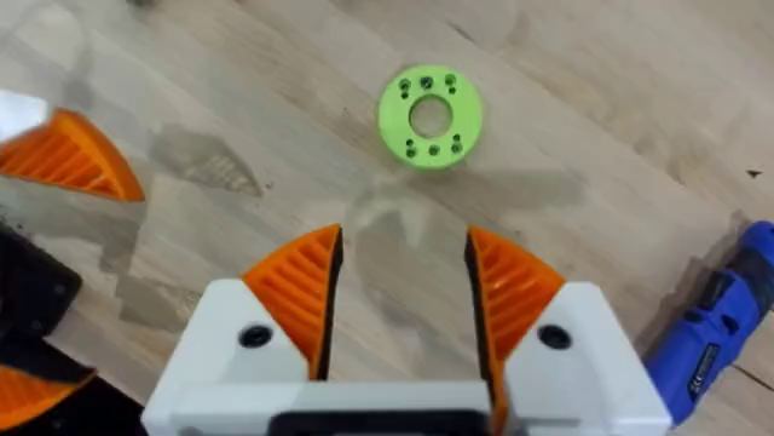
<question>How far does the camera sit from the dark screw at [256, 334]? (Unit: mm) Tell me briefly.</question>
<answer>The dark screw at [256, 334] appears at a camera distance of 116 mm.</answer>
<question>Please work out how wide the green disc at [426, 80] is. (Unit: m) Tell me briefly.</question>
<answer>The true width of the green disc at [426, 80] is 0.088 m.</answer>
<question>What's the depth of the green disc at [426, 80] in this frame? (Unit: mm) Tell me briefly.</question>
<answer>The green disc at [426, 80] is at a depth of 381 mm.</answer>
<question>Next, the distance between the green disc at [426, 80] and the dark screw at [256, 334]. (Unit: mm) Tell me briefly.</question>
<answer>From the green disc at [426, 80] to the dark screw at [256, 334] it is 309 mm.</answer>
